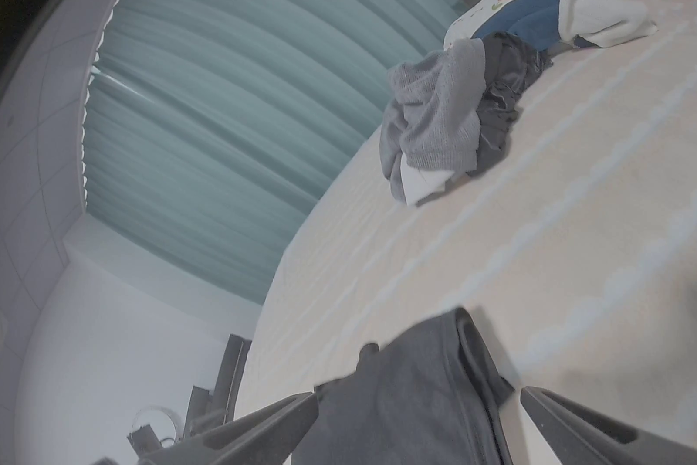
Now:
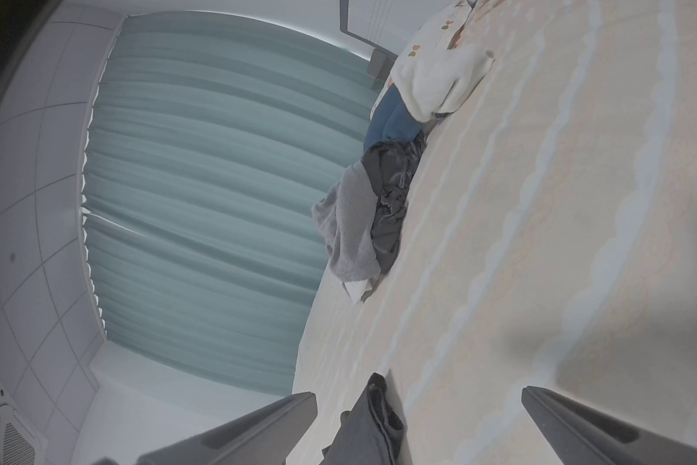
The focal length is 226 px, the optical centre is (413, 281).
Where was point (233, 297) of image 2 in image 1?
[229, 185]
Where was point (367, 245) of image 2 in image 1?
[474, 127]
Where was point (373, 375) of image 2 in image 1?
[456, 300]
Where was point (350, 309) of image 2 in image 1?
[388, 213]
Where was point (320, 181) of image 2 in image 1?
[362, 83]
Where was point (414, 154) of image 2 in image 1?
[536, 65]
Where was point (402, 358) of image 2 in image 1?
[517, 284]
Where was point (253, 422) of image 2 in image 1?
on the gripper
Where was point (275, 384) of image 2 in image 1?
[249, 287]
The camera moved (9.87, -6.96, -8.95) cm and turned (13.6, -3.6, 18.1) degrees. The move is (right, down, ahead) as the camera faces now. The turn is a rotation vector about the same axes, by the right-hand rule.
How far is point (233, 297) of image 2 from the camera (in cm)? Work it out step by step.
In image 1: (229, 185)
Lens distortion: too large to triangulate
Estimated depth: about 158.4 cm
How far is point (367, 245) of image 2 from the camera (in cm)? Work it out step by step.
In image 1: (474, 127)
Lens distortion: too large to triangulate
Estimated depth: about 32.5 cm
